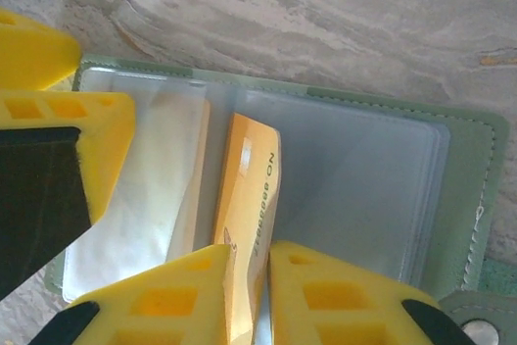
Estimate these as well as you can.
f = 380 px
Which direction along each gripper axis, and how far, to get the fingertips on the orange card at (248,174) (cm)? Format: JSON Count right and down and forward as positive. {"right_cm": 0.0, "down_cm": -0.8, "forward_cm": 2.5}
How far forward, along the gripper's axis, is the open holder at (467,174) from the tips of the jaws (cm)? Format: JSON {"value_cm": 2.3}
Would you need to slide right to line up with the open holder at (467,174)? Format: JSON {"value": true}
